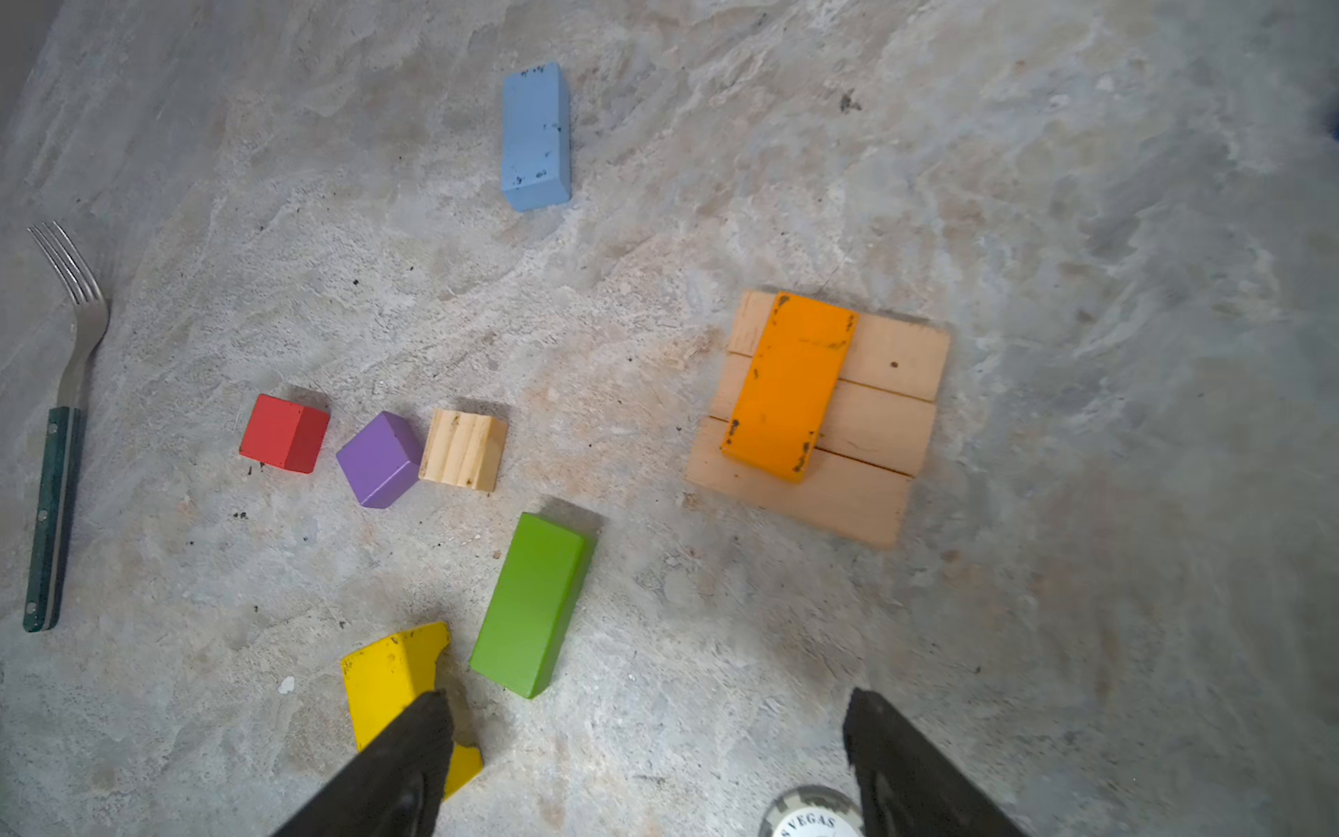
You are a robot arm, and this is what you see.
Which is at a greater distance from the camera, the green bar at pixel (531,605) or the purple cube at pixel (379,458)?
purple cube

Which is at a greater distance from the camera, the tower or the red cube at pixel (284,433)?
red cube

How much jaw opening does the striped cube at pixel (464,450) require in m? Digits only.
0.032

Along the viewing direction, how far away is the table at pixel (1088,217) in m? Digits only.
0.174

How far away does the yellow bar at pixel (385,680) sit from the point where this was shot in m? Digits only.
0.176

